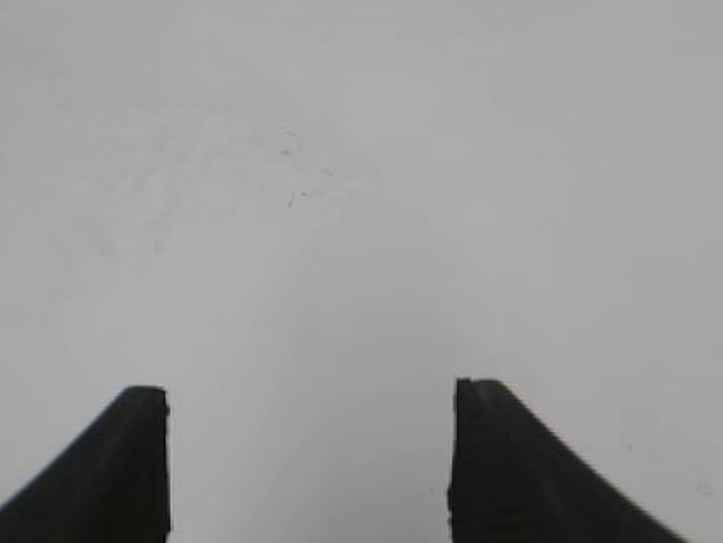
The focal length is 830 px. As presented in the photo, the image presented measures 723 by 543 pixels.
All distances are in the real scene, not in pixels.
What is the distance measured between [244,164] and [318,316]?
0.108m

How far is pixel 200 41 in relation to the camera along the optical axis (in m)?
0.522

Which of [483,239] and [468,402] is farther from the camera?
[483,239]

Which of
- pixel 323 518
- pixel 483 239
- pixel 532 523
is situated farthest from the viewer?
pixel 483 239

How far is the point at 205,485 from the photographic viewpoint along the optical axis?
352 millimetres

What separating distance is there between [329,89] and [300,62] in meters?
0.030

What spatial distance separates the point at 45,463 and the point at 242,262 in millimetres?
135

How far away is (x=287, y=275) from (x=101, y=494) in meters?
0.336

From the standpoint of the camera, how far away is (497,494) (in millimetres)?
99

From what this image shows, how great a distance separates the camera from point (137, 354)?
0.385 m

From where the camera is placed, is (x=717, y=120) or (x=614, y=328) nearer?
(x=614, y=328)

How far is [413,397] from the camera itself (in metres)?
0.390

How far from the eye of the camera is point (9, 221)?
42.2 centimetres

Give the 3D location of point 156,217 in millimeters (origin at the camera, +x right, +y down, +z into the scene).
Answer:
(-108, -28, 435)

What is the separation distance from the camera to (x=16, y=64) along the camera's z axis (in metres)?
0.492

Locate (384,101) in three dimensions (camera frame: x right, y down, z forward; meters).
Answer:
(0.014, -0.103, 0.509)

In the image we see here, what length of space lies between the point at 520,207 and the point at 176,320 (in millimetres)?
199

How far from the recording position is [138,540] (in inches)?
3.95

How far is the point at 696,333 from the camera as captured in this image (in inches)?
16.98

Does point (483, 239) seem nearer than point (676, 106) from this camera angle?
Yes

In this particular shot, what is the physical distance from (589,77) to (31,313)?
14.44 inches

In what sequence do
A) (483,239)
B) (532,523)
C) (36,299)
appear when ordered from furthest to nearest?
(483,239)
(36,299)
(532,523)

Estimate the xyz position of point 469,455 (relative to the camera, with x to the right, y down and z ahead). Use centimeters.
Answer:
(1.4, 2.4, 11.1)
